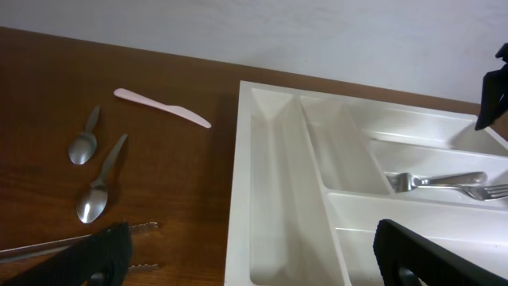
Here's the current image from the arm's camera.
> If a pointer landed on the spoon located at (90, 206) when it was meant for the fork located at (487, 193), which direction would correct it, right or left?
Right.
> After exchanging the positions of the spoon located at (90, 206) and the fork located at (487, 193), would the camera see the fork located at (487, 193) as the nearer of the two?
Yes.
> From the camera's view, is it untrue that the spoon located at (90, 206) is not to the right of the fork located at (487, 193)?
No.
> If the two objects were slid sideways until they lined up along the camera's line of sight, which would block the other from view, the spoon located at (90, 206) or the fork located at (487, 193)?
The spoon.
